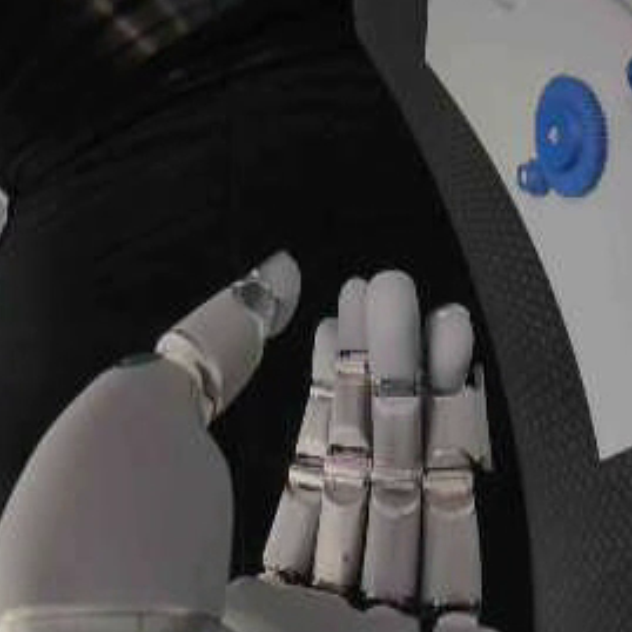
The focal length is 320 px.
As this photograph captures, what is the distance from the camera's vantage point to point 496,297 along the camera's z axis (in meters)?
0.309

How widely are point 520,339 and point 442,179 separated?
0.680 feet

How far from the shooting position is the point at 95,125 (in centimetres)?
109.7

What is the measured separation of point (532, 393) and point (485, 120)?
0.647 feet

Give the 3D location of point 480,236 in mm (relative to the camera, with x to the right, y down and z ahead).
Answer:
(178, -73, 328)

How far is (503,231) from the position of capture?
0.909ft

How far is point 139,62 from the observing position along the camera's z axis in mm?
1010

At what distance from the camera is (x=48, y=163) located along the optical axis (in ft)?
3.595

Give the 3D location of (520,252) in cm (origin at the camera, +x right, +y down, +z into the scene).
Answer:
(17.9, -5.0, 25.5)

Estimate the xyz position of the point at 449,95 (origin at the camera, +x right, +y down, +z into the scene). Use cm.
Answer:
(15.4, -19.9, 32.4)

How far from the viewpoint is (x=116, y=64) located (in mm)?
972

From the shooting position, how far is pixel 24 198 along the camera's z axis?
3.686 ft

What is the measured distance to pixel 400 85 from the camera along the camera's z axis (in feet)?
1.546

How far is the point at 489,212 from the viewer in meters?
0.299

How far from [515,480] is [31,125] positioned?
1.736 meters
